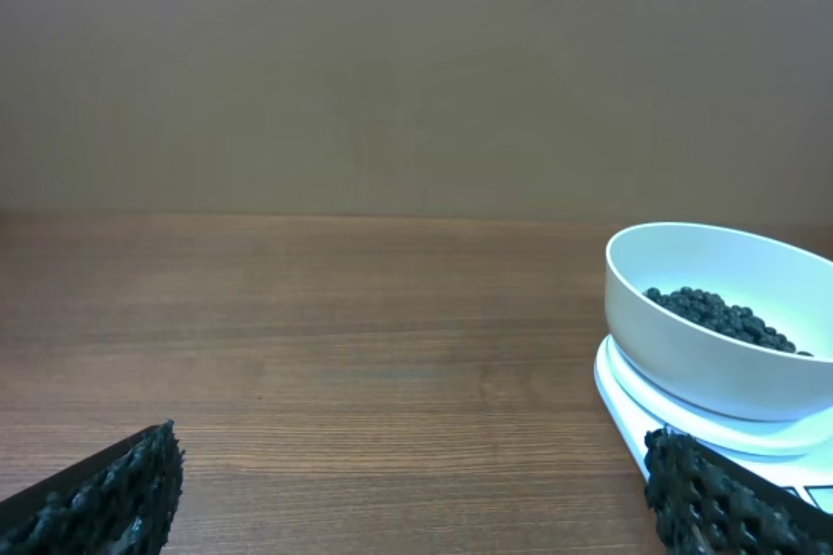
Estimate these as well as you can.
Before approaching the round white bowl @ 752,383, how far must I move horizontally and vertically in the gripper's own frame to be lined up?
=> Right: 17.1 centimeters / down: 9.1 centimeters
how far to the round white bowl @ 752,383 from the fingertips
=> 23.8 centimeters
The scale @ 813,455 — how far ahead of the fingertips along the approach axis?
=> 14.5 centimeters
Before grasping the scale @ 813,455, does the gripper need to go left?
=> No
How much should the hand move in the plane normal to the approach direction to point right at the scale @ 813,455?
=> Right: 22.8 centimeters / down: 14.9 centimeters
